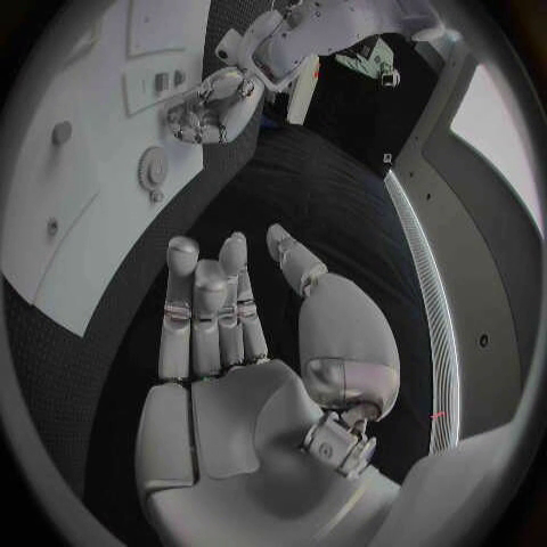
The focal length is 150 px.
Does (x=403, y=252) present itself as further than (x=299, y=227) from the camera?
Yes

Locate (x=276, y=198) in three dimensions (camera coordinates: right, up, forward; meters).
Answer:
(0.050, 0.436, 1.083)

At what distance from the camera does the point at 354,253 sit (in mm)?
1051

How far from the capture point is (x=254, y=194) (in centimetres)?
104.6

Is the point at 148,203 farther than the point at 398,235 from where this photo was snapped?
No

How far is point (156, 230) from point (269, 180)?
3.574 feet

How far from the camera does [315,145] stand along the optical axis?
1.909 m

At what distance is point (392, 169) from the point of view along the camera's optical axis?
1.972 m

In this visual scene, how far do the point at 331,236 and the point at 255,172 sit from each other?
75.1cm

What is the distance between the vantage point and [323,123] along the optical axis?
2145 mm

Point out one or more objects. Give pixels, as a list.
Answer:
- board (57, 241)

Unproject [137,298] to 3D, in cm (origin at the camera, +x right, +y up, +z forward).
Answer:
(-28.7, -4.6, 25.2)

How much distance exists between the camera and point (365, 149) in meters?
2.058

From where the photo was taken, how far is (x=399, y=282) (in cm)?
104.7

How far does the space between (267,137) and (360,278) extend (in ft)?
5.572

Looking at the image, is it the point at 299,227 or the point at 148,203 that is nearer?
the point at 148,203

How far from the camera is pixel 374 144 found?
1.909m

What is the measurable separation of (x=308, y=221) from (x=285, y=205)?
192 millimetres
